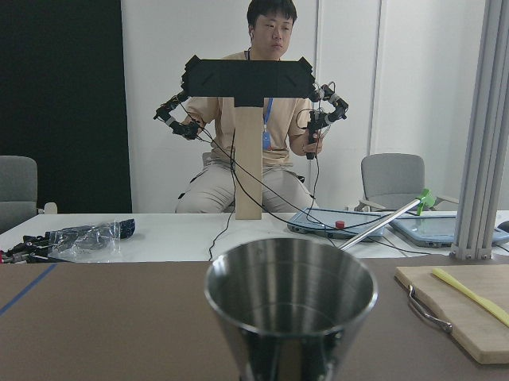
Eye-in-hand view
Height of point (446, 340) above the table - 0.000 m.
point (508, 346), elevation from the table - 0.017 m.
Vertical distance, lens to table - 0.294 m.
